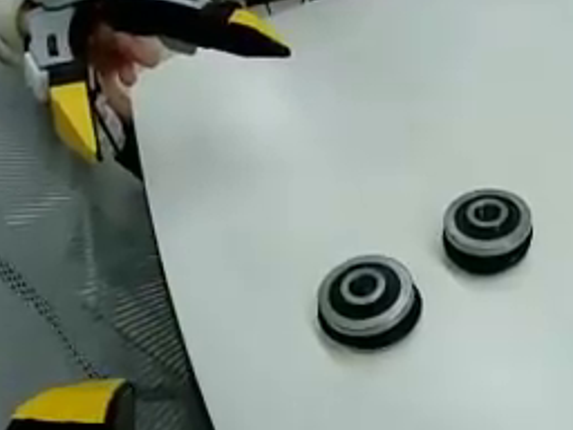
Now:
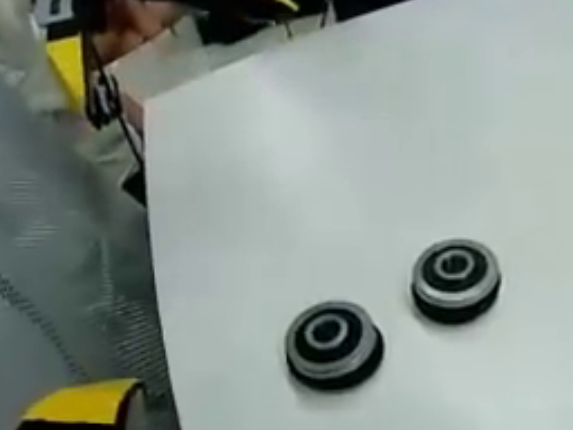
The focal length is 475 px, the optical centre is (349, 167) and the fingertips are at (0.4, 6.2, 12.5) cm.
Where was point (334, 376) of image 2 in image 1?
[372, 333]
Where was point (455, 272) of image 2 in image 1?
[488, 219]
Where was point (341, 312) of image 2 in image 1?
[377, 266]
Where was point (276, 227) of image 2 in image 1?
[288, 188]
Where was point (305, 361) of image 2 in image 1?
[341, 318]
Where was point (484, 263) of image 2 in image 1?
[517, 211]
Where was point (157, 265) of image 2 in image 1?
[161, 235]
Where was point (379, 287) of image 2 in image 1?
[408, 237]
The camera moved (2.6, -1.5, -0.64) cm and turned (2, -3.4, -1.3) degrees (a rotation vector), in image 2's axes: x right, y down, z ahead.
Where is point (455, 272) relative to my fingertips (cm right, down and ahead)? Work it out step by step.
Same point in image 1: (488, 219)
Lens distortion: small
Corrected for the turn = (488, 219) rotated by (-2, 3.4, 1.3) degrees = (518, 241)
Disparity in x = 518 - 455 = 63 px
Pixels from centre = 518 - 349 = 169 px
Depth = (focal length × move right - pixels from centre × move ahead) / disparity = (475 × 2.6 - 169 × (-0.64)) / 63 = (1235 - (-108.16)) / 63 = 1343.16 / 63 = 21.3 cm
Right of the camera ≈ 4.9 cm
Down from the camera ≈ 4.9 cm
From the fingertips = (right, down, depth) - fingertips = (4.9, 4.9, 21.3) - (0.4, 6.2, 12.5) = (4.5, -1.3, 8.8) cm
Between the fingers? no
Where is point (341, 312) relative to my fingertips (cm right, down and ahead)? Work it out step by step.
Same point in image 1: (377, 266)
Lens distortion: small
Corrected for the turn = (377, 266) rotated by (-2, 3.4, 1.3) degrees = (403, 285)
Disparity in x = 403 - 341 = 62 px
Pixels from centre = 403 - 349 = 54 px
Depth = (focal length × move right - pixels from centre × move ahead) / disparity = (475 × 2.6 - 54 × (-0.64)) / 62 = (1235 - (-34.56)) / 62 = 1269.56 / 62 = 20.5 cm
Right of the camera ≈ -0.4 cm
Down from the camera ≈ 6.5 cm
From the fingertips = (right, down, depth) - fingertips = (-0.4, 6.5, 20.5) - (0.4, 6.2, 12.5) = (-0.8, 0.3, 8.0) cm
Between the fingers? no
